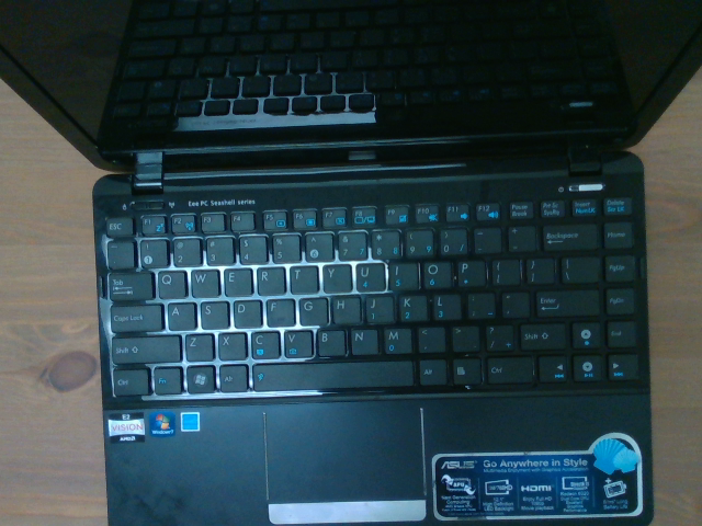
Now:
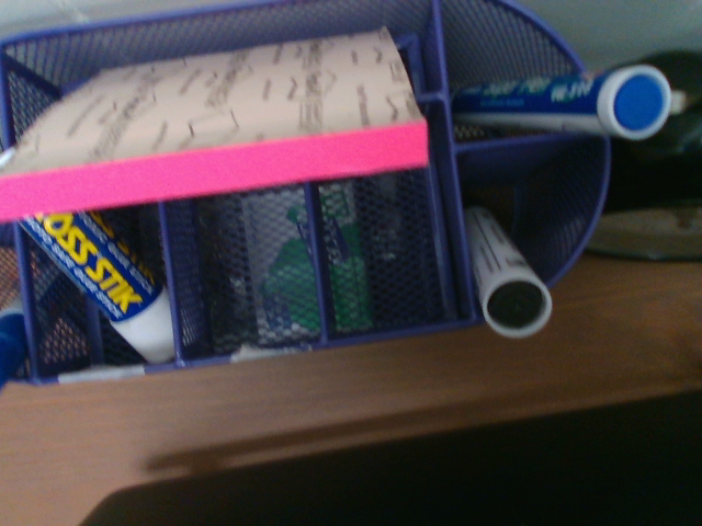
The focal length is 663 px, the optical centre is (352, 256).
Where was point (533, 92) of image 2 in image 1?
out of view
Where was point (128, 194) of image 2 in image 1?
out of view
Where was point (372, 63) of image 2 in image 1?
out of view
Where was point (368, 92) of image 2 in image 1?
out of view
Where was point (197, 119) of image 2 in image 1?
out of view
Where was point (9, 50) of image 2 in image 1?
out of view
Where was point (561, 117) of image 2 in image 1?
out of view
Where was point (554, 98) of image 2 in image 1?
out of view
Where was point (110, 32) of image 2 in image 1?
out of view
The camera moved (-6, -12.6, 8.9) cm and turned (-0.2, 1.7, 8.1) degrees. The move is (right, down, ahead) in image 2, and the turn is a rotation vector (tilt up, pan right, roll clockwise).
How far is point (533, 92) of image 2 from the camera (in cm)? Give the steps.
Match in image 1: out of view, so can't triangulate
Estimated depth: about 22.5 cm
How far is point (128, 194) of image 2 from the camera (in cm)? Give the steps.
Match in image 1: out of view, so can't triangulate
Estimated depth: about 17.1 cm
